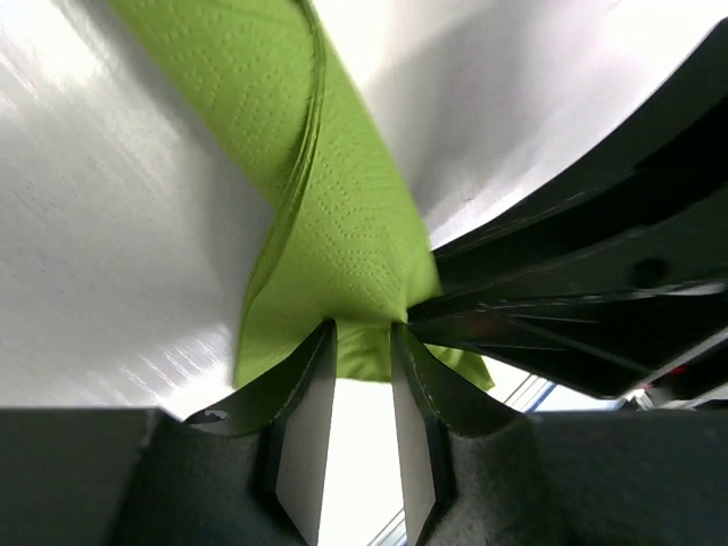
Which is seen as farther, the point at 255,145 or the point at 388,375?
the point at 388,375

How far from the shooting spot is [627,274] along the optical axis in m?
0.12

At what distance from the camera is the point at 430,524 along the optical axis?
7.2cm

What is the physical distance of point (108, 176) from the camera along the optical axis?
0.10m

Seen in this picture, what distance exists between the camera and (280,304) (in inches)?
5.29

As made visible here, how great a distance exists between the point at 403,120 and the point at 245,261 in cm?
6.5

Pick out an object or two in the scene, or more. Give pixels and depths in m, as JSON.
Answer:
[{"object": "napkin", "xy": [341, 229], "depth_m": 0.121}]

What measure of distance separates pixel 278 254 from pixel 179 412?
6.4 cm

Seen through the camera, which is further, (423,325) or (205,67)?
(423,325)

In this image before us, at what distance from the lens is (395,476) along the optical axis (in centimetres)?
28.8

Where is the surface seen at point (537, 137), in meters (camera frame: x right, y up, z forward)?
(0.074, 0.062, 0.194)

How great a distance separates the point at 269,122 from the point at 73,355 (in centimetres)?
7.5

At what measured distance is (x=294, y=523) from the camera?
74 mm

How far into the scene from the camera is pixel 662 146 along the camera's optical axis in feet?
0.40

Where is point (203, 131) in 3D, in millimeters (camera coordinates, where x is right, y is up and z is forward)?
(-38, 34, 102)

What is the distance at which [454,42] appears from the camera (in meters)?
0.14

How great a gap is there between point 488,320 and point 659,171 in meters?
0.07

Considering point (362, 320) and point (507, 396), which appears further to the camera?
point (507, 396)
